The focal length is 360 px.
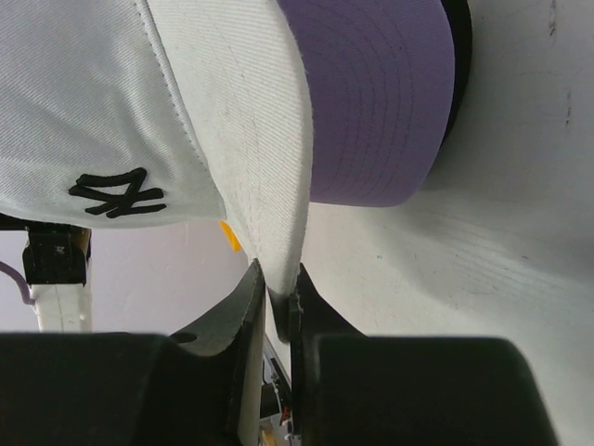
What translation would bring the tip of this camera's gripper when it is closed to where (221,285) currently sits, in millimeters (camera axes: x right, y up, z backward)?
(-207, -144, -874)

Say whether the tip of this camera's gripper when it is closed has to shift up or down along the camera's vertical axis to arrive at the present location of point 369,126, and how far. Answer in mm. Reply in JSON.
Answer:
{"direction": "up", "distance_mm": 58}

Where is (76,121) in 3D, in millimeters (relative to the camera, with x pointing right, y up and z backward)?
(-97, 47, -157)

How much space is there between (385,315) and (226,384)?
242mm

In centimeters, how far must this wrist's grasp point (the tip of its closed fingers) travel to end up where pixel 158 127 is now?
8.7

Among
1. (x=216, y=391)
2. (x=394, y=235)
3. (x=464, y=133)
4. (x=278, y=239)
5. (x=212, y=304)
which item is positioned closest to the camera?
(x=216, y=391)

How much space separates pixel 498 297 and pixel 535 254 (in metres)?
0.03

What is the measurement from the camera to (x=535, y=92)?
13.9 cm

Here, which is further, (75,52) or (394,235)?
(394,235)

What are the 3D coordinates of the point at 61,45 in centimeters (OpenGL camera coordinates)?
(-9.5, 7.4, -14.5)

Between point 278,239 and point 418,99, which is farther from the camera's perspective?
point 418,99

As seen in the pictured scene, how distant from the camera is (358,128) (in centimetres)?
14.5

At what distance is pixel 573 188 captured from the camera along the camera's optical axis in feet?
0.43

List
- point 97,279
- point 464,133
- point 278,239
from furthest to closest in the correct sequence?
point 97,279, point 464,133, point 278,239

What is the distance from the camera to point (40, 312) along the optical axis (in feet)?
1.39

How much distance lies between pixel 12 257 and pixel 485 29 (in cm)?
106.0

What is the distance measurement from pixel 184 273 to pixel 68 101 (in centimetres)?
87.1

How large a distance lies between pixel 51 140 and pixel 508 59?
0.651 feet

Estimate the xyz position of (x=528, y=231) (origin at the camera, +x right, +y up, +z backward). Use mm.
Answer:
(98, -1, -152)

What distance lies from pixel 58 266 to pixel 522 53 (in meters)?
0.44

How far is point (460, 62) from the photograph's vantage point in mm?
160

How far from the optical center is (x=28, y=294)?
40.7cm

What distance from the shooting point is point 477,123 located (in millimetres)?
167

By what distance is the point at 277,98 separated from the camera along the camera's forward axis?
0.293 feet

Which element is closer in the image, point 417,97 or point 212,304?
point 417,97

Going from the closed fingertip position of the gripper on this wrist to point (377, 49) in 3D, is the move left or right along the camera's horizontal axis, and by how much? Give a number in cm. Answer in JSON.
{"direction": "right", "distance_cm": 3.6}

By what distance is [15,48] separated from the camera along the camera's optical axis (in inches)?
5.64
